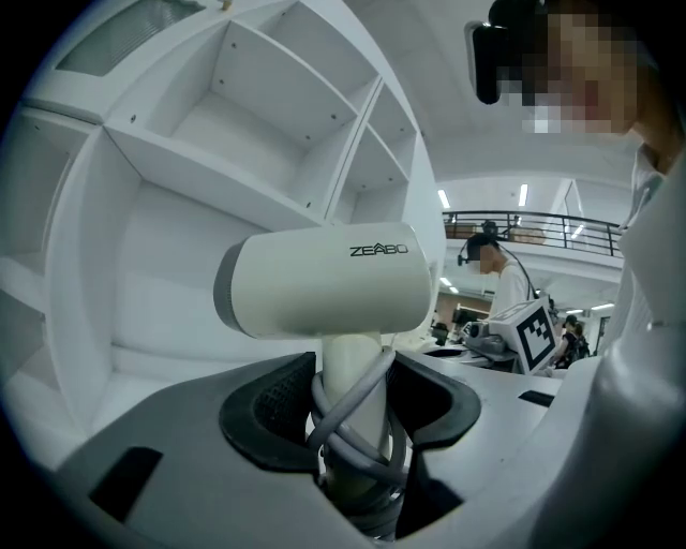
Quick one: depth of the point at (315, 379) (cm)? About 7.9 cm.
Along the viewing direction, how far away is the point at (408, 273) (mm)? About 74 mm.
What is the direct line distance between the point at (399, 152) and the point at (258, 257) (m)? About 0.777 m.
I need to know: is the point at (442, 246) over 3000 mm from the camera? No.
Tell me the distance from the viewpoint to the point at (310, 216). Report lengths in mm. About 276 mm.
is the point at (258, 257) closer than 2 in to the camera No.
